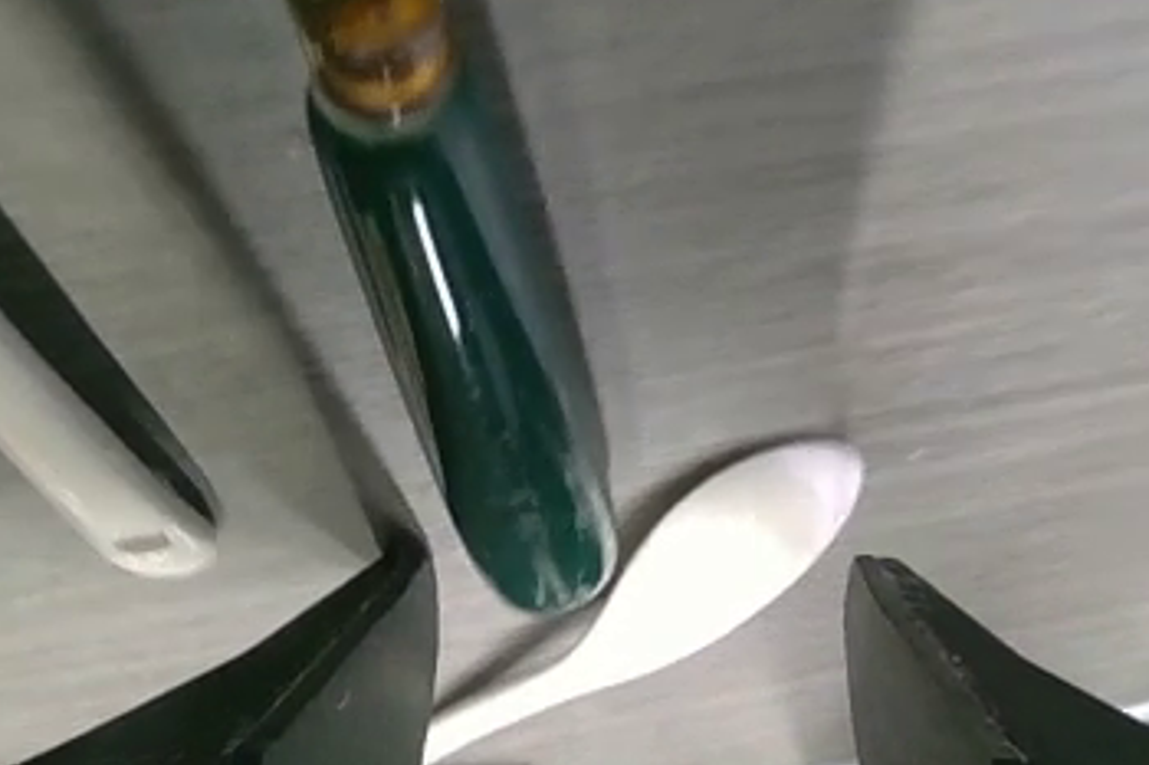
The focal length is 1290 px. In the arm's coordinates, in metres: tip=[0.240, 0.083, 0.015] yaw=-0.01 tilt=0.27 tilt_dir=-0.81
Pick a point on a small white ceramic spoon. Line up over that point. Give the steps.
Small white ceramic spoon: at (756, 523)
Going straight down, the gripper lands at: (629, 567)
Error right in the image ≈ 0.016 m
Error up in the image ≈ 0.003 m
Image right, in the arm's axes = (cos(yaw), sin(yaw)) = (cos(-0.01), sin(-0.01)) = (1.000, -0.010)
Image up, in the arm's axes = (-sin(yaw), cos(yaw)) = (0.010, 1.000)
Move = error right * image right + error up * image up = 0.016 * (1.000, -0.010) + 0.003 * (0.010, 1.000) = (0.016, 0.003) m
Goal = tip + move = (0.240, 0.083) + (0.016, 0.003) = (0.256, 0.086) m
Distance to move = sqrt(0.016^2 + 0.003^2) = 0.016 m
Already lined up (within 0.02 m)? 0.016 < 0.02, so yes
